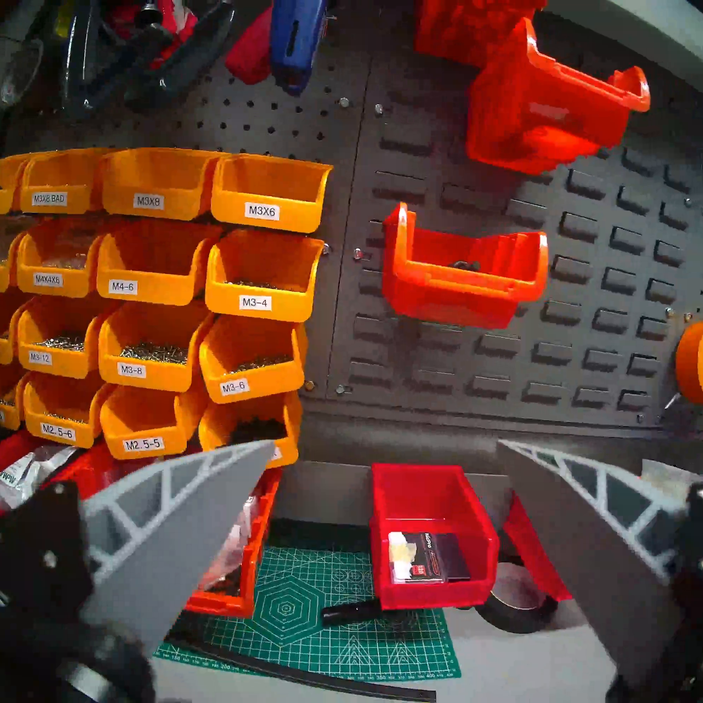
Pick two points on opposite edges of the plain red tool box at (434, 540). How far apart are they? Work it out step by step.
Real span ≈ 14.5 cm
Edge pixels: (433, 465), (436, 608)
Span in the image = √((436 - 433)² + (608 - 465)²) = 143 px
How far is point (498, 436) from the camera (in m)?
0.433
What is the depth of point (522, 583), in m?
0.412
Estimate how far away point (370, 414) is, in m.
0.405
